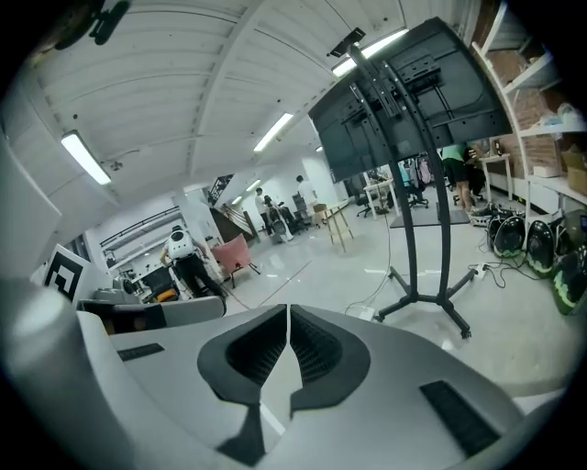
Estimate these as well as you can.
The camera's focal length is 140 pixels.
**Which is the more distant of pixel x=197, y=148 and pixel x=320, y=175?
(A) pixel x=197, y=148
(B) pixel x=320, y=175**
B

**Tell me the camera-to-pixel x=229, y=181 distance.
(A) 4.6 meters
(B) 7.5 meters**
A

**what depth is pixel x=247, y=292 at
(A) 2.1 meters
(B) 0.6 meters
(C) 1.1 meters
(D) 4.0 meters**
A

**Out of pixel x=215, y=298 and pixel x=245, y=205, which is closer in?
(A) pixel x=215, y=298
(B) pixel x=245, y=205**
A

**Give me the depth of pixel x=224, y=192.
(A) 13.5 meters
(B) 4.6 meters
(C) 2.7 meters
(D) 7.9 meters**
B

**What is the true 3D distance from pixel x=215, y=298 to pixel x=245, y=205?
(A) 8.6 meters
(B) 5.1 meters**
B

